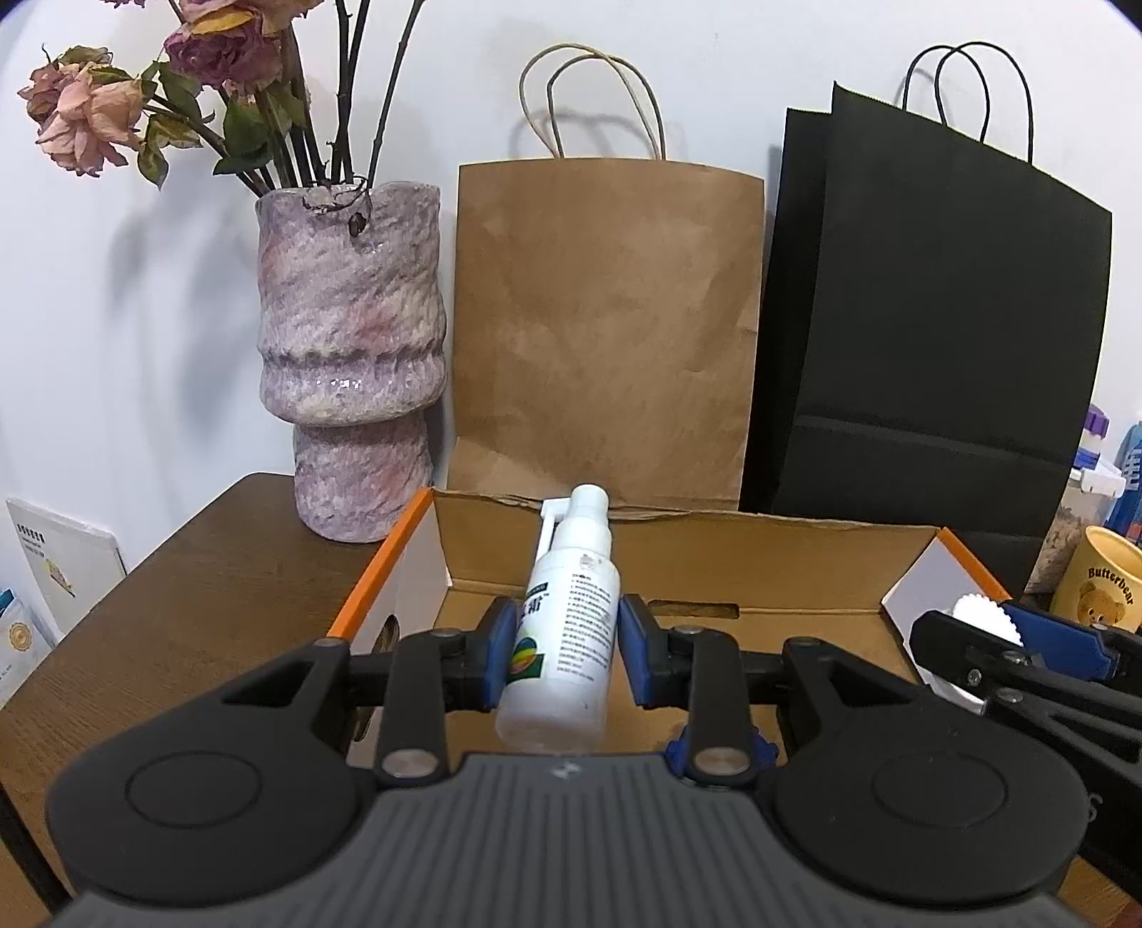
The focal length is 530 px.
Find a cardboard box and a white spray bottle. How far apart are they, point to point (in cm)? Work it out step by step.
Cardboard box: pixel (767, 581), depth: about 31.0 cm
White spray bottle: pixel (553, 704), depth: about 11.7 cm
Offset in the image plane: about 12.7 cm
Depth offset = 31.0 - 11.7 = 19.3 cm
Straight-line distance = sqrt(offset in the image plane^2 + depth offset^2) = sqrt(12.7^2 + 19.3^2) = 23.1 cm
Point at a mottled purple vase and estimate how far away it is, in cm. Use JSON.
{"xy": [350, 340], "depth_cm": 28.5}
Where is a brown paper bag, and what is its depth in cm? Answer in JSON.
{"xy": [608, 281], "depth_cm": 31.7}
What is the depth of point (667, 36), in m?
0.288
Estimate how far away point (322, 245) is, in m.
0.258
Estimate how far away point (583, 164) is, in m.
0.298
